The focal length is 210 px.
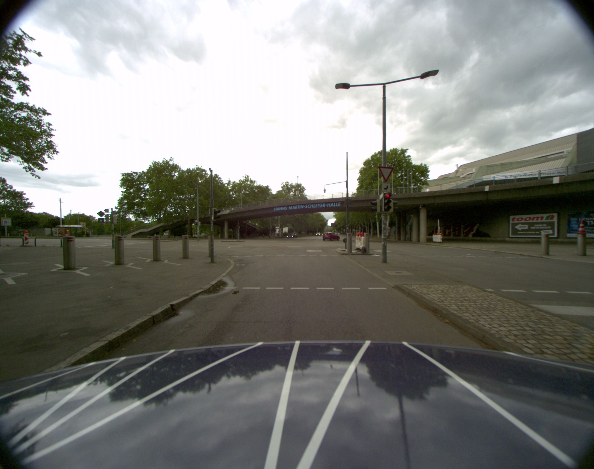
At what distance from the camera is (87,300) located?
494 cm

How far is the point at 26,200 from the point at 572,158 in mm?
117464

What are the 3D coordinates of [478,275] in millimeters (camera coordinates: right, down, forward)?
(6590, 1400, 7626)

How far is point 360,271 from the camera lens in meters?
8.60

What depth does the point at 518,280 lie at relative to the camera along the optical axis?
6.79 meters

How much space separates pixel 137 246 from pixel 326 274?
917 inches

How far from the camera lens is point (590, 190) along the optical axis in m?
18.2

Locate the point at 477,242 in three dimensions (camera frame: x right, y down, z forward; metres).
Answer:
(21.98, 0.74, 25.61)

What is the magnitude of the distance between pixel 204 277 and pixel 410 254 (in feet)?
44.8

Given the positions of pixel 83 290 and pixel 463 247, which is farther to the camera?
pixel 463 247

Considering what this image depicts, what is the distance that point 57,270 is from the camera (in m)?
8.75

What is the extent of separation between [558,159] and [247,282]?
2371 inches

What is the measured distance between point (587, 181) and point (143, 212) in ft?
228

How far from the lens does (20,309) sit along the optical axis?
172 inches

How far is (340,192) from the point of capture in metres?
32.8

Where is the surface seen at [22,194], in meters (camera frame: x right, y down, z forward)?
(-67.94, -10.33, 51.38)

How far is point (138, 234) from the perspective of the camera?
154 ft

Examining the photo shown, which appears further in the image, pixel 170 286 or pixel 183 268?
pixel 183 268

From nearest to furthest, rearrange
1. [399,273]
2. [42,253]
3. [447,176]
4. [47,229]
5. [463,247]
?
[399,273]
[42,253]
[463,247]
[47,229]
[447,176]

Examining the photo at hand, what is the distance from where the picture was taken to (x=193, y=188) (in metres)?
41.6

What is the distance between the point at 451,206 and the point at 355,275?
29985 mm

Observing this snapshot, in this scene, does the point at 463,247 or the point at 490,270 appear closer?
the point at 490,270

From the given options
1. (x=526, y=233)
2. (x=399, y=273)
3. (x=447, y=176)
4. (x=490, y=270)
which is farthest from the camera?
(x=447, y=176)
